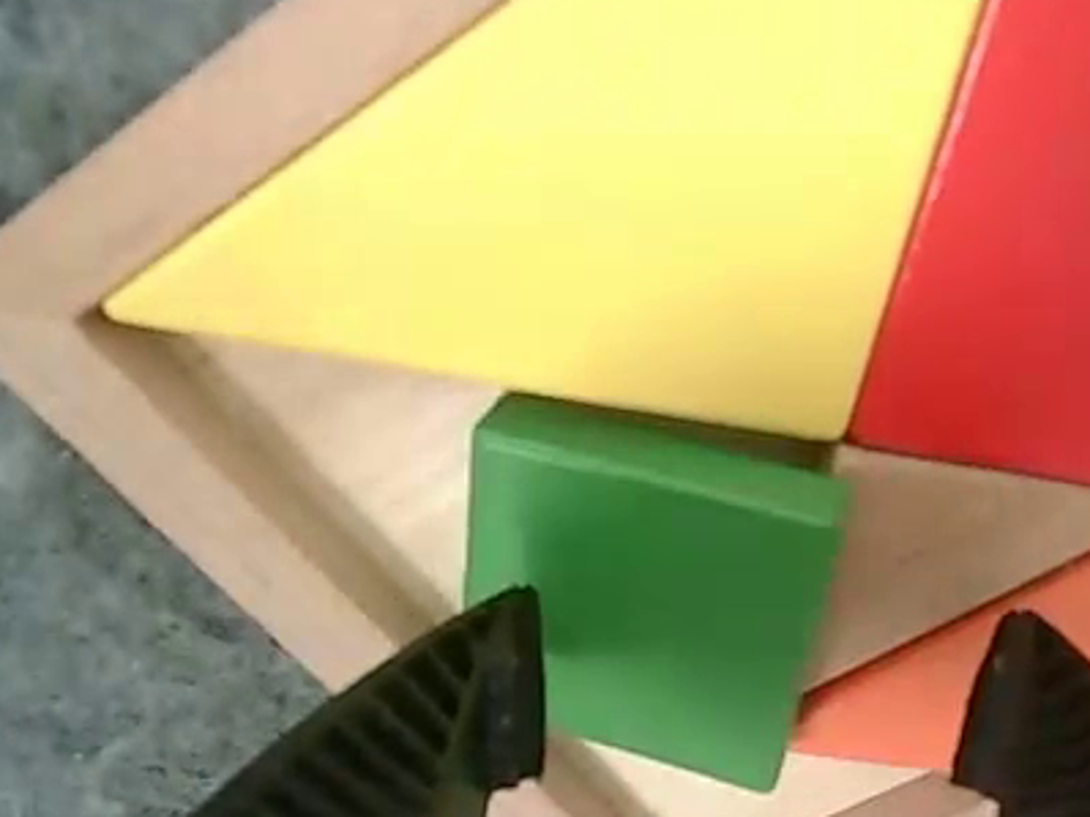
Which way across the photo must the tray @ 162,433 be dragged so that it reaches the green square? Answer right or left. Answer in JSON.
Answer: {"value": "right"}
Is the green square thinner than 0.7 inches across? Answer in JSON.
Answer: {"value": false}
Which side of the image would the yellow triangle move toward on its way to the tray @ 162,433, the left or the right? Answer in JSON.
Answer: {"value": "left"}
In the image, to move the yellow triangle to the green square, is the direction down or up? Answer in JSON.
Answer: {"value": "down"}
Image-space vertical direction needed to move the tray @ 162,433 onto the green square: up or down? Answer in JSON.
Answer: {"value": "down"}
